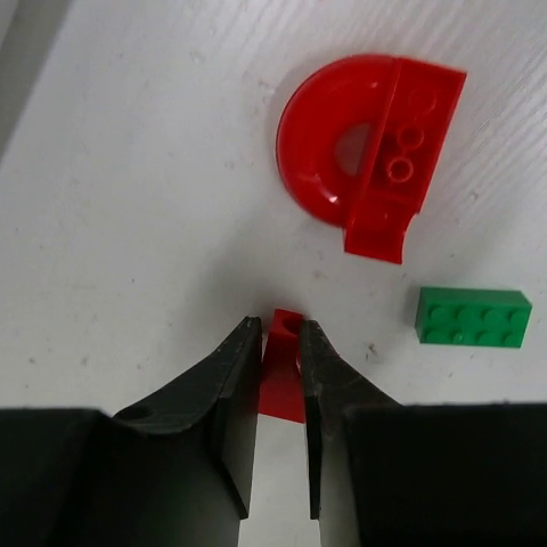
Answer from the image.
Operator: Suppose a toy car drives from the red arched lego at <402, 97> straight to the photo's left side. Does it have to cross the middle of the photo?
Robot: yes
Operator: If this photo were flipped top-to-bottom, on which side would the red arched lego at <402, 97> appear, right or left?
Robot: right
